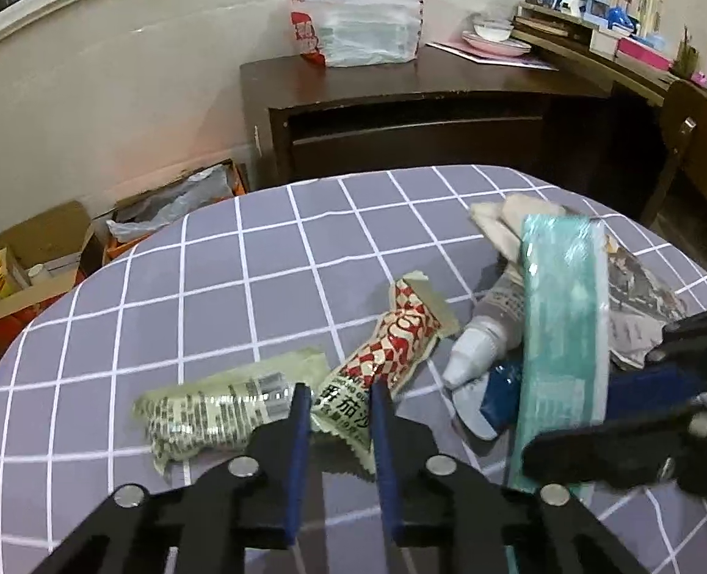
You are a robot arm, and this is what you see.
Prompt: Tell me the distance from the camera to the pale green wrapper seen at (218,408). Report lengths in m. Answer in JSON.
Response: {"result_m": 0.124}

Prompt: How far into the scene is the grey checked cloth seen at (212,271), counting from the camera? Report lengths in m. Answer in JSON.
Response: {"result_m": 0.181}

Prompt: The white tube seen at (487,332) — depth? Report lengths in m. Answer in JSON.
Response: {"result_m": 0.132}

Prompt: Do you think the dark cabinet seen at (426,130) or the red-and-white checked snack wrapper seen at (395,344) is closer to the camera? Answer in JSON.
Response: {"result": "red-and-white checked snack wrapper"}

Prompt: What is the depth separation between point (438,529) and point (615,123), the farther of the two? Report lengths in m. Answer in JSON.
Response: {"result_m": 0.772}

